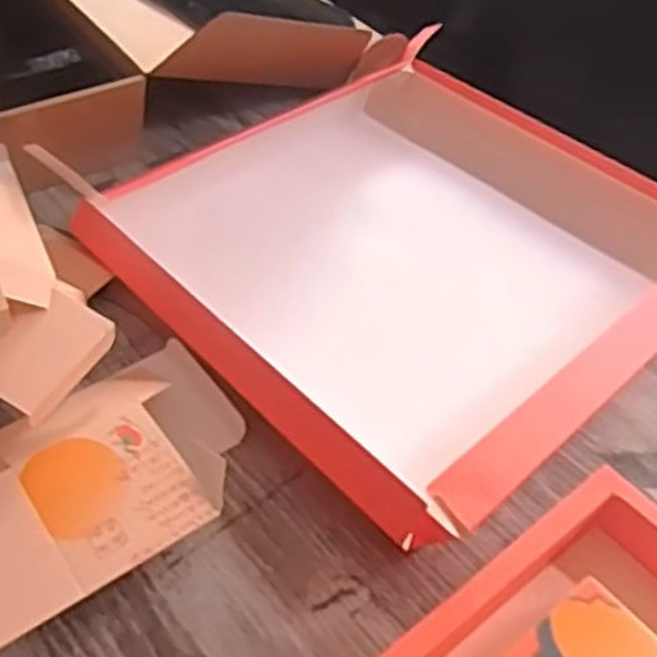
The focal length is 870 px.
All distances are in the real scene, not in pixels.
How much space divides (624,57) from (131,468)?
48.14 inches

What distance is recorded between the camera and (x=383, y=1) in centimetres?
230.6

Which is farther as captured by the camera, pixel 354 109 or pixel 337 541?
pixel 354 109

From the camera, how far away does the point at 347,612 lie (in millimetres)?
504

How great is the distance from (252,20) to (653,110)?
0.857 metres

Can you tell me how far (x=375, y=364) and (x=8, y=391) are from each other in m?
0.259

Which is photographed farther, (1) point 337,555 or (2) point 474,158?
(2) point 474,158

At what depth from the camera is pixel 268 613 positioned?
0.494 metres

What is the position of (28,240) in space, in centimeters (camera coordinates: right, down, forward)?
(-19.9, -5.7, 55.5)

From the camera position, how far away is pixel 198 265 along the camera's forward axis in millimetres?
641

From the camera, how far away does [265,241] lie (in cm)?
68.0

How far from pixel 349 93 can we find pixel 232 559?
48.0cm

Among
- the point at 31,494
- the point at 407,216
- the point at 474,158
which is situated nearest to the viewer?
the point at 31,494

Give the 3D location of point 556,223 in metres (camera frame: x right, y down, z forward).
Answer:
(0.195, -0.095, 0.791)

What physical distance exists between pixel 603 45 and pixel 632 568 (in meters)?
1.215

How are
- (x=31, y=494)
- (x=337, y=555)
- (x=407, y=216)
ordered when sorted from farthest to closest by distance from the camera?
(x=407, y=216) → (x=337, y=555) → (x=31, y=494)

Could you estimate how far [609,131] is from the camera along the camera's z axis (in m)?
1.502

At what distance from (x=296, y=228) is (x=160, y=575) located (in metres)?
0.303

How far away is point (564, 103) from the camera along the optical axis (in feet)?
5.409

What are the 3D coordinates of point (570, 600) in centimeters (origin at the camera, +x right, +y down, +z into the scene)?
(11.2, 12.7, 47.4)

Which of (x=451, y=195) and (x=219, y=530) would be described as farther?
(x=451, y=195)

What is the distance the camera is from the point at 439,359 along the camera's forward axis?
65.0cm

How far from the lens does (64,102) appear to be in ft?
2.116
